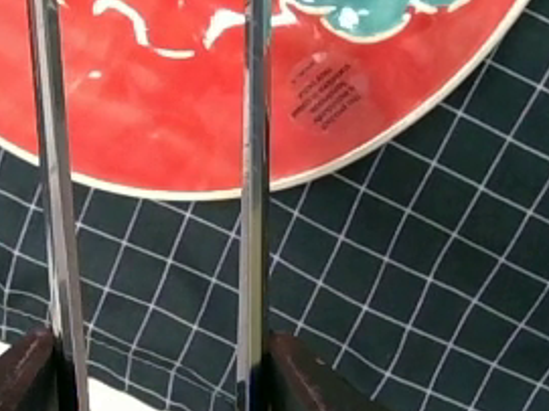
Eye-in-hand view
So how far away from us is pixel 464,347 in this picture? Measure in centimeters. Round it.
27
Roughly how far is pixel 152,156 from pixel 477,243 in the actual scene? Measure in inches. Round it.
4
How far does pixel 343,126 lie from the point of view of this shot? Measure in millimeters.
234
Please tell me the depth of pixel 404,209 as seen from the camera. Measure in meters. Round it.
0.26
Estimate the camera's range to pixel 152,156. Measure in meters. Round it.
0.24
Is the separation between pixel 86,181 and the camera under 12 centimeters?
no
